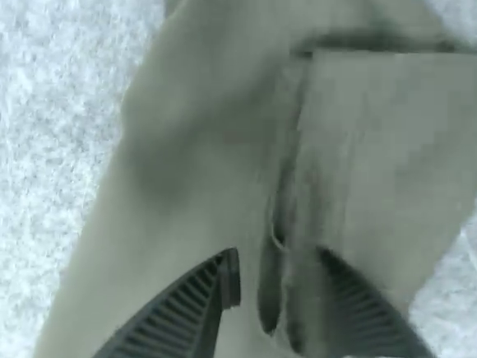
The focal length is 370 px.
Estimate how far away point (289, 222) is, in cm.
14.6
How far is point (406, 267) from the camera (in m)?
0.141
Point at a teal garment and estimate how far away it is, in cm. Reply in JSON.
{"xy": [348, 99], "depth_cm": 13.7}
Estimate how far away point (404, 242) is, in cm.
13.9
